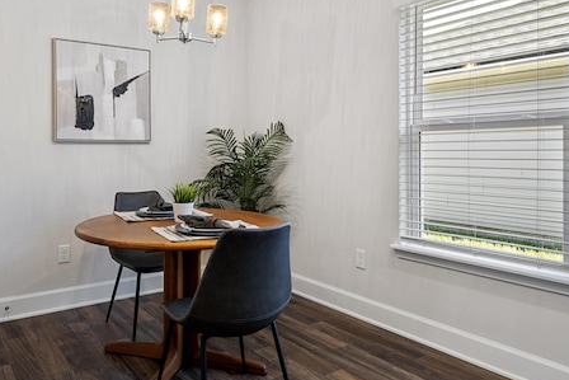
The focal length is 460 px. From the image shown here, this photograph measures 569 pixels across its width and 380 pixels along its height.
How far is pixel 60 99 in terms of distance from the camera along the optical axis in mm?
3046

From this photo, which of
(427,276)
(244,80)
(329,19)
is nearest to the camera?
(427,276)

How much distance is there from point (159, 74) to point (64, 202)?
1233 mm

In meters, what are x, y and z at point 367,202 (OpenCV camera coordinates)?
(0.55, 0.08, 3.18)

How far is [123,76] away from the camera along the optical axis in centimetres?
334

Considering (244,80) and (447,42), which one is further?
(244,80)

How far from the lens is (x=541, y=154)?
2407 mm

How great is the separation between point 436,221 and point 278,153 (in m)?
1.43

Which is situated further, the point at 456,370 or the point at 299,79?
the point at 299,79

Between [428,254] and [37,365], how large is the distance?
2.23m

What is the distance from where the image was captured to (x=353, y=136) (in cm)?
324

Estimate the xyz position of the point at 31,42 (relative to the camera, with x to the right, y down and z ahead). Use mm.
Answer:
(-1712, -995, 2913)

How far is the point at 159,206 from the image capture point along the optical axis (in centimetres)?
264

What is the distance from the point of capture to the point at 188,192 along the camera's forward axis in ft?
7.91

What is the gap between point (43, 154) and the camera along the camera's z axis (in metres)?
3.04

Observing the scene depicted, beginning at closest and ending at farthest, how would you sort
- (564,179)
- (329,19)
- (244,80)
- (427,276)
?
(564,179)
(427,276)
(329,19)
(244,80)

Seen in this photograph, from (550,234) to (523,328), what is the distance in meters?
0.48

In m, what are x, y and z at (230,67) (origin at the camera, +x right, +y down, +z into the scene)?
(-0.48, -1.09, 4.02)

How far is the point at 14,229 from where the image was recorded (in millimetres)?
2963

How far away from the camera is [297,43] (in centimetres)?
364

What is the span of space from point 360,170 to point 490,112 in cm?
91

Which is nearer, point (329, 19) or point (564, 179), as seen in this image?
point (564, 179)

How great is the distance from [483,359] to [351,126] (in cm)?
158
